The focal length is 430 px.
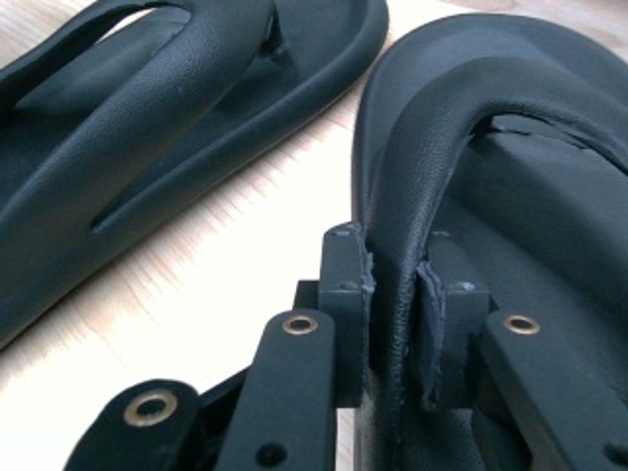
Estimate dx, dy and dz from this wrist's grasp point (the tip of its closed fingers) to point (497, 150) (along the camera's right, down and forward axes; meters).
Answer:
(0.045, -0.036, 0.031)

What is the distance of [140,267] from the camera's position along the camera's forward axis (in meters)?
0.186

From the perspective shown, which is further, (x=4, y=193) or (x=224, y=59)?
(x=4, y=193)

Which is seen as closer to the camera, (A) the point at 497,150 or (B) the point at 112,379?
(A) the point at 497,150

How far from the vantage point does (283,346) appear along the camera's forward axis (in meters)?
0.066

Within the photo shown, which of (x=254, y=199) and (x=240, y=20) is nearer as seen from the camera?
(x=240, y=20)

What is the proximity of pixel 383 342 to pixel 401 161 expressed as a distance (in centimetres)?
4.1

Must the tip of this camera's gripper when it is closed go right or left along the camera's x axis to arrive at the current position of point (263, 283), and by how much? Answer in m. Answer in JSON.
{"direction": "left", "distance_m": 0.037}

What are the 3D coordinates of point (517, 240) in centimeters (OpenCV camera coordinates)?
(6.5, 0.2, 13.2)

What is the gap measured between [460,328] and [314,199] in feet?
0.361

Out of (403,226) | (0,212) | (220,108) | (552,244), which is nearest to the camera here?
(403,226)

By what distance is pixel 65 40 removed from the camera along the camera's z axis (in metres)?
0.177

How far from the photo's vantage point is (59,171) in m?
0.145

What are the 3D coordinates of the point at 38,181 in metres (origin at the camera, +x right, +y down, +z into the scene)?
(-0.089, -0.017, 0.145)

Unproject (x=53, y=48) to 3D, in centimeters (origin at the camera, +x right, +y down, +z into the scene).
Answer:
(-10.4, -7.5, 17.9)

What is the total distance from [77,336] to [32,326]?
0.024 metres

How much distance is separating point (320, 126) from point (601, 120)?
0.388 feet

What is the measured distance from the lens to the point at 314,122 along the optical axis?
19.5 centimetres

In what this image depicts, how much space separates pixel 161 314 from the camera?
0.173 metres

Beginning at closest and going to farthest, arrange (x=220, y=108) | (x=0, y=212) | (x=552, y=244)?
(x=552, y=244), (x=0, y=212), (x=220, y=108)

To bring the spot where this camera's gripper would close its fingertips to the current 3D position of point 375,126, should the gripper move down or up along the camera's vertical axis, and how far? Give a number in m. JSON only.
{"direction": "up", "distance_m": 0.047}

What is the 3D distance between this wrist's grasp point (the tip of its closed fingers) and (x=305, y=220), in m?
0.067

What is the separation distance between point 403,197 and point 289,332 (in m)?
0.041

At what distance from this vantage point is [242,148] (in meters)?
0.175

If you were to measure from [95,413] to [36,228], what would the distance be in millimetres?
70

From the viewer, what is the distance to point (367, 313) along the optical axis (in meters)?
0.078

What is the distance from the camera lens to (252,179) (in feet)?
0.624
